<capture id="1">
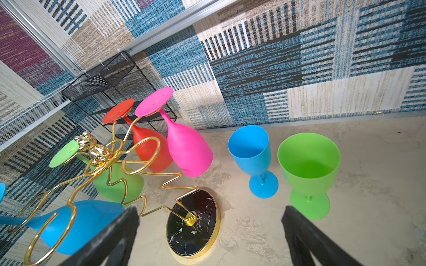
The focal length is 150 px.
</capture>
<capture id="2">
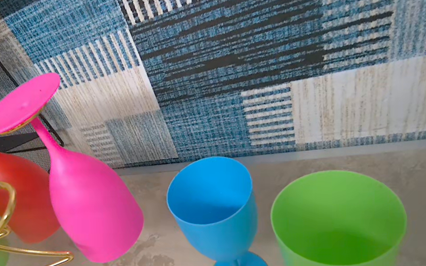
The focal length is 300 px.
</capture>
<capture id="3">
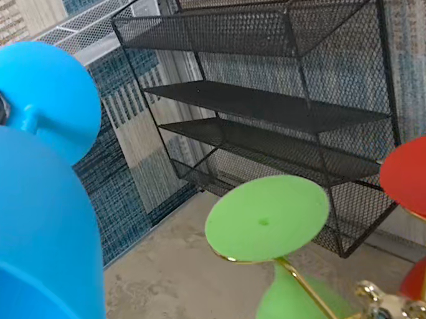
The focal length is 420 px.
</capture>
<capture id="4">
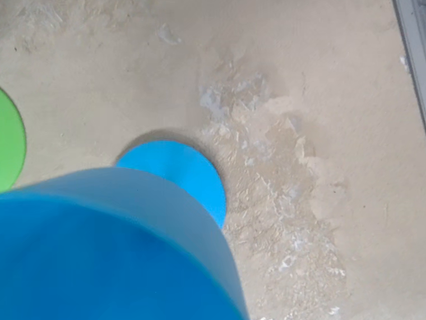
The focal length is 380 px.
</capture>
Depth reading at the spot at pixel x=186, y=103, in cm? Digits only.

23.5

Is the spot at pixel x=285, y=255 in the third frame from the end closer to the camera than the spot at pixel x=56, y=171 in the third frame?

No

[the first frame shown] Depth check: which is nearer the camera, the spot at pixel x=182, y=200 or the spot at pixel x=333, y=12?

spot at pixel x=333, y=12

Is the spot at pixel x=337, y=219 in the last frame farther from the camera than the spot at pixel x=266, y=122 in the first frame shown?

No

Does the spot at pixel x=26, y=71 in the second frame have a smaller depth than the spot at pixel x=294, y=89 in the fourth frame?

No

